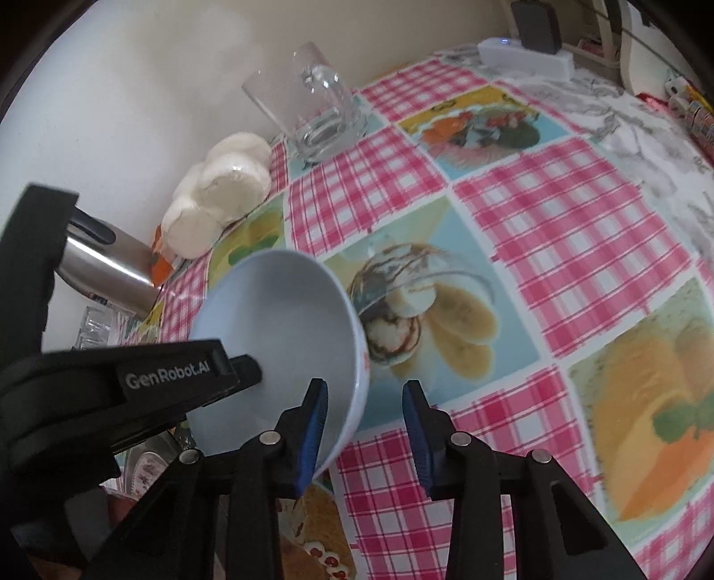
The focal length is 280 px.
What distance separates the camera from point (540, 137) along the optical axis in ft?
0.455

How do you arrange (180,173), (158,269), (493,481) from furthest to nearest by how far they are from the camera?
(180,173) > (158,269) > (493,481)

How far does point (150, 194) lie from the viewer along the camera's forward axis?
1.228ft

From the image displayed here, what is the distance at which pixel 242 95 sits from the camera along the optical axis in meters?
0.297

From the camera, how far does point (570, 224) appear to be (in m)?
0.115

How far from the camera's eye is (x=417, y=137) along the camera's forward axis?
0.635 feet

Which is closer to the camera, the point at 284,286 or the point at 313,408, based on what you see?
the point at 313,408

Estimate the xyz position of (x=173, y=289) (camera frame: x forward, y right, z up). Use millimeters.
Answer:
(317, -263, 35)

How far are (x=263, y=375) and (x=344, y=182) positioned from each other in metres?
0.163

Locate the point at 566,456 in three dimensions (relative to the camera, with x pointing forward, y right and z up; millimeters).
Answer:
(84, 91, -63)

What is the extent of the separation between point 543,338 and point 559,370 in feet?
0.057

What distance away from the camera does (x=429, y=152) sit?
179mm

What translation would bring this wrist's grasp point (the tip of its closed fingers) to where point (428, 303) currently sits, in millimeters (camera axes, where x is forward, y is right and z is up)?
(13, 34, 42)

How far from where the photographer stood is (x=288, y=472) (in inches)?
2.51

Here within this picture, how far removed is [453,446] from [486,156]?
0.182m

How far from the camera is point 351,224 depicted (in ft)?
0.616

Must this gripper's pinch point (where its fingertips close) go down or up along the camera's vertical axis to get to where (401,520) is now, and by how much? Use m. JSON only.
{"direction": "down", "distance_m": 0.066}

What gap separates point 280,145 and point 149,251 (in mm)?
276

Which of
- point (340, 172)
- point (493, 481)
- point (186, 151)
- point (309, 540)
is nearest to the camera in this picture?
point (493, 481)

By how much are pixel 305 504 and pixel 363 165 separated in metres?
0.254

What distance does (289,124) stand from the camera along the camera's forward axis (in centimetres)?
21.4

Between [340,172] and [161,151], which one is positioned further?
[161,151]

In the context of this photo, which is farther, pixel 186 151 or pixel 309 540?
pixel 186 151

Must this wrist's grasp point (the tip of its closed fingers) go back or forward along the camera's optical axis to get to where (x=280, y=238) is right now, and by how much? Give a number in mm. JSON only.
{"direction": "forward", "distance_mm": 92}

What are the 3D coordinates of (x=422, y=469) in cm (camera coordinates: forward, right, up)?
(7.4, 1.9, -4.8)

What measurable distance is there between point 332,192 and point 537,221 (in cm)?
15.7

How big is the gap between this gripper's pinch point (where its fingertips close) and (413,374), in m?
0.026
